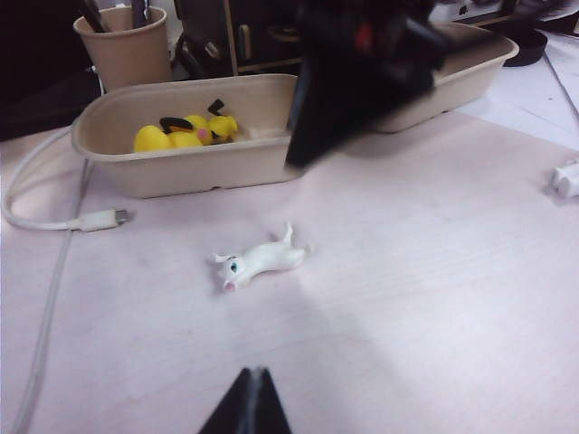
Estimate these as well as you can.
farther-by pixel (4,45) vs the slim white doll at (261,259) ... 2 inches.
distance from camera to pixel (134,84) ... 14 inches.
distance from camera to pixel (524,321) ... 9 inches.
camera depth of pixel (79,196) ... 12 inches.
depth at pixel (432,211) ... 11 inches.
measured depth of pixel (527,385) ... 8 inches.
